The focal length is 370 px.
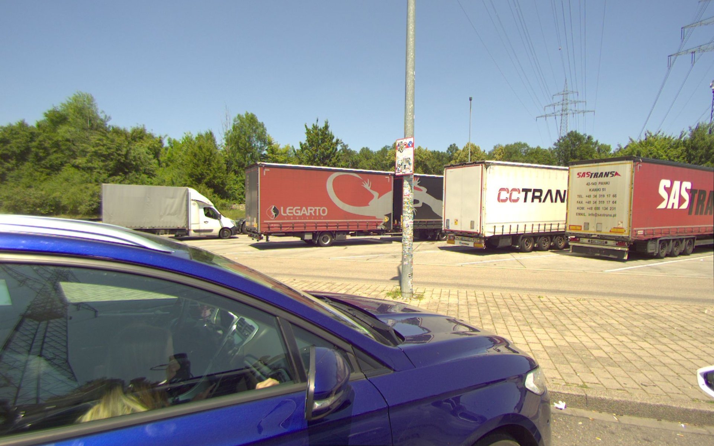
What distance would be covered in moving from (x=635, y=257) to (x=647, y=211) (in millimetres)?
1875

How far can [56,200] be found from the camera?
2789 centimetres

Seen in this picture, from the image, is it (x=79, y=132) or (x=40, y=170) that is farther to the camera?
(x=79, y=132)

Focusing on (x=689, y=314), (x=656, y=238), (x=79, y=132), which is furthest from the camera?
(x=79, y=132)

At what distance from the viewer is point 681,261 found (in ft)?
45.8

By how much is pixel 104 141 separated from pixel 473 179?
122ft

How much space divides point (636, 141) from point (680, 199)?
28.6 m

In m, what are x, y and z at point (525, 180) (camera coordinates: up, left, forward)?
(2.02, -7.79, 17.21)

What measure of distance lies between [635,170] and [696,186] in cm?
606

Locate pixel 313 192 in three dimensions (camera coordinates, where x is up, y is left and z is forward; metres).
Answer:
(1.65, 2.36, 18.71)

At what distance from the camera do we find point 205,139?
4371 centimetres

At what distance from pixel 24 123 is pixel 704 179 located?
2344 inches

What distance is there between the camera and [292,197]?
1818 cm

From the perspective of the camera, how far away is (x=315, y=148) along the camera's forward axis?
145 ft

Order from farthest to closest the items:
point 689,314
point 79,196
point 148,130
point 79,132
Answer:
point 148,130 > point 79,132 > point 79,196 > point 689,314

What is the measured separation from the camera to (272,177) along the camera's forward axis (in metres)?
17.6

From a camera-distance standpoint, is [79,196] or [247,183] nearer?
[247,183]

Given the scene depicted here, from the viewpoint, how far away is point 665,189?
622 inches

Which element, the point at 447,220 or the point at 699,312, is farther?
the point at 447,220

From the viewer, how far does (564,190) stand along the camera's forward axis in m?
16.0

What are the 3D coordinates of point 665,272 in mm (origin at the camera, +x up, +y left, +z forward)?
(-1422, -9764, 11679)

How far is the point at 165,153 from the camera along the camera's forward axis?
4358 cm

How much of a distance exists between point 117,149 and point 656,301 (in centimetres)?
4214
